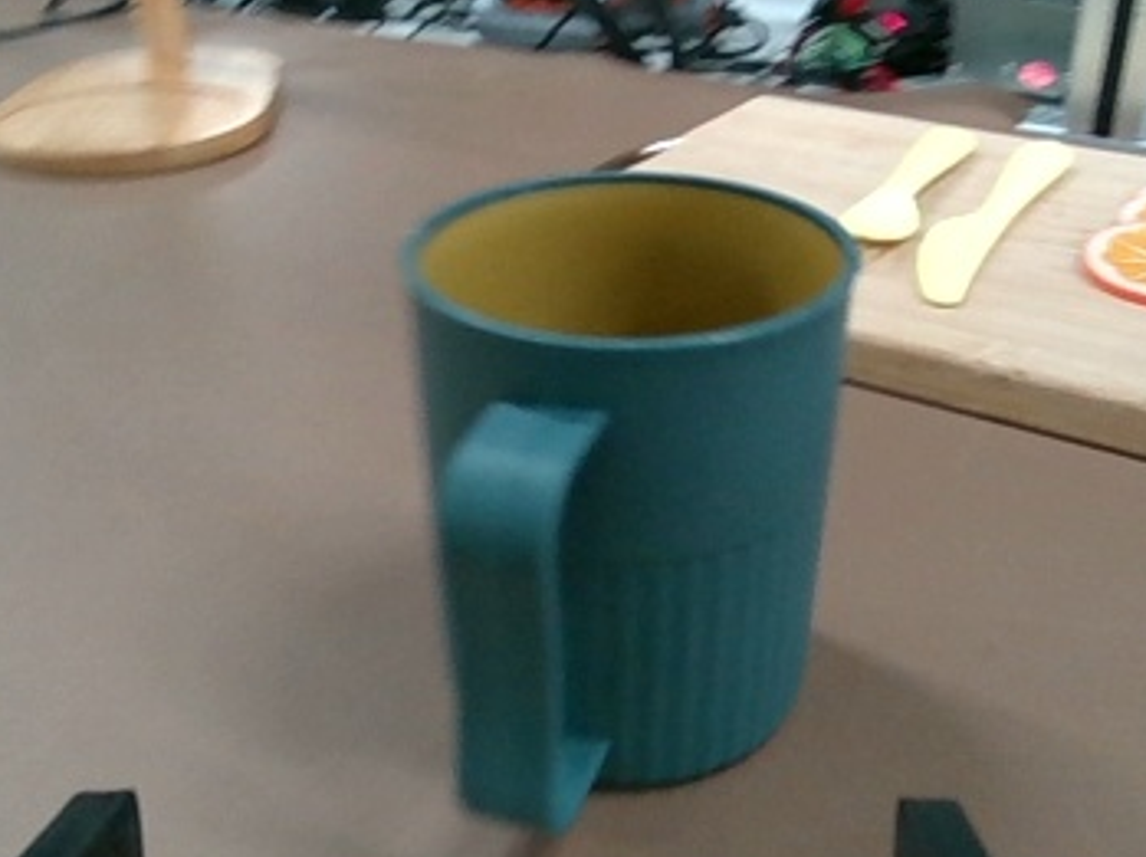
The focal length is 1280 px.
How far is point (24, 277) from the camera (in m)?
0.466
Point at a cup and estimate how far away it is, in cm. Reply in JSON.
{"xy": [635, 474], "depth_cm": 20.4}
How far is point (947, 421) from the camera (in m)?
0.370
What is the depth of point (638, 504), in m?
0.207
